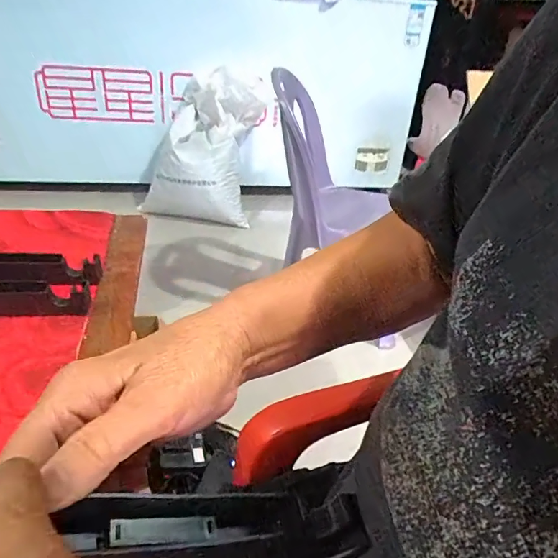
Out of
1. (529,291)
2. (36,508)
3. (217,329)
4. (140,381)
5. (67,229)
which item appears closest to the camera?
(36,508)

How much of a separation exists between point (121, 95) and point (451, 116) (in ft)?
4.449

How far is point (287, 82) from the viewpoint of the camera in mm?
1145

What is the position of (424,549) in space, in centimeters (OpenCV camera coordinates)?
(5.6, 10.4, 17.6)

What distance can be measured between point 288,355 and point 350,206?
45.23 inches

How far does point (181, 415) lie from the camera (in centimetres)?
19.8

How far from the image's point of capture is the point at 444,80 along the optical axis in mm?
2051

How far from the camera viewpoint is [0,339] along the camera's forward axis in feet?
1.429

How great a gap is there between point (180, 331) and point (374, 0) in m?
2.022

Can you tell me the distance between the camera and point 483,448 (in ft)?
0.537

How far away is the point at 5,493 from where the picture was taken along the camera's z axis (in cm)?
14.8

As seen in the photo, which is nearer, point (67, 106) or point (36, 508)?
point (36, 508)

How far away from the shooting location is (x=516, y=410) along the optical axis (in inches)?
6.44

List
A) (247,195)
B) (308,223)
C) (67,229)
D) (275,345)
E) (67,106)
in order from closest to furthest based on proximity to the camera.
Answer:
1. (275,345)
2. (67,229)
3. (308,223)
4. (67,106)
5. (247,195)

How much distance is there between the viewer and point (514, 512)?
15.0cm

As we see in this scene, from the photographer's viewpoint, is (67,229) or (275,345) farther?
(67,229)

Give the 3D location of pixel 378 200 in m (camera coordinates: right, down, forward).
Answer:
(0.315, -0.249, 1.454)

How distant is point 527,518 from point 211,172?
5.434ft

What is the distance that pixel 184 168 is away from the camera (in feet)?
5.444

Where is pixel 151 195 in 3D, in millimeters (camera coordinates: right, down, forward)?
(-459, -298, 1652)

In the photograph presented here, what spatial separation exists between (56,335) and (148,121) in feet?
5.134

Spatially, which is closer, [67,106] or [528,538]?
[528,538]

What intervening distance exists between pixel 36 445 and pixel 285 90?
3.647 feet
